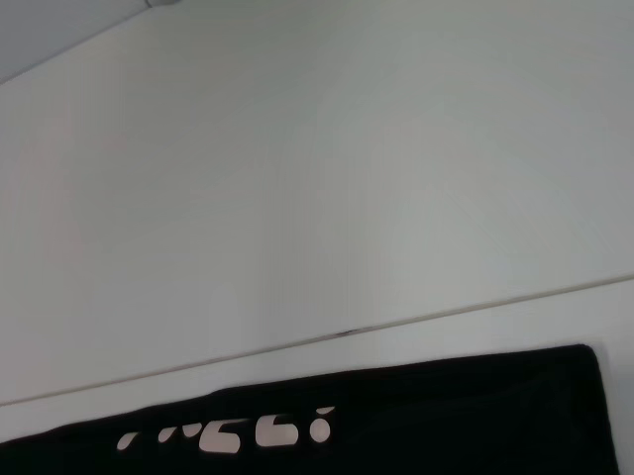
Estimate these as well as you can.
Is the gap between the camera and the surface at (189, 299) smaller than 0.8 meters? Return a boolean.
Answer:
True
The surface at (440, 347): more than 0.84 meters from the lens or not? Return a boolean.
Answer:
False
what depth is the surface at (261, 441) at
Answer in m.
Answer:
0.384
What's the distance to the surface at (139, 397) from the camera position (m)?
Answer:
0.465
